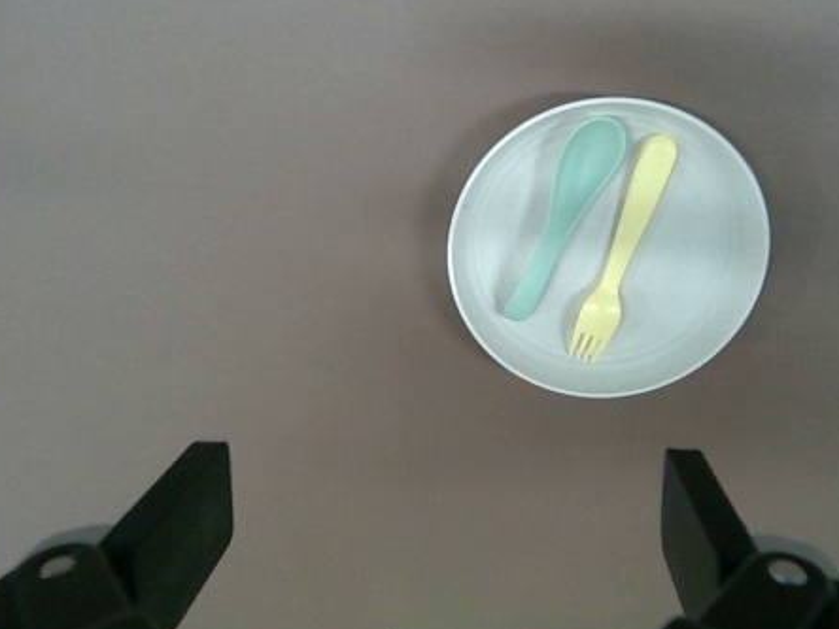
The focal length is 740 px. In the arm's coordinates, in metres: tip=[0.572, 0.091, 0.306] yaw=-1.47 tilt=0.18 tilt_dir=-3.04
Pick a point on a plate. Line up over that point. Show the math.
Plate: at (707, 254)
Spot straight below the gripper: (478, 185)
Offset right in the picture ~ 0.149 m
Offset up in the picture ~ -0.052 m
Picture right, in the arm's axes = (cos(yaw), sin(yaw)) = (cos(-1.47), sin(-1.47)) = (0.101, -0.995)
Picture up, in the arm's axes = (-sin(yaw), cos(yaw)) = (0.995, 0.101)
Move = offset right * picture right + offset up * picture up = 0.149 * (0.101, -0.995) + (-0.052) * (0.995, 0.101) = (-0.037, -0.154) m
New position = tip + move = (0.572, 0.091) + (-0.037, -0.154) = (0.535, -0.063) m
Distance to move = sqrt((-0.037)**2 + (-0.154)**2) = 0.158 m
Lined up before the move (within 0.02 m)? 0.158 >= 0.02, so no
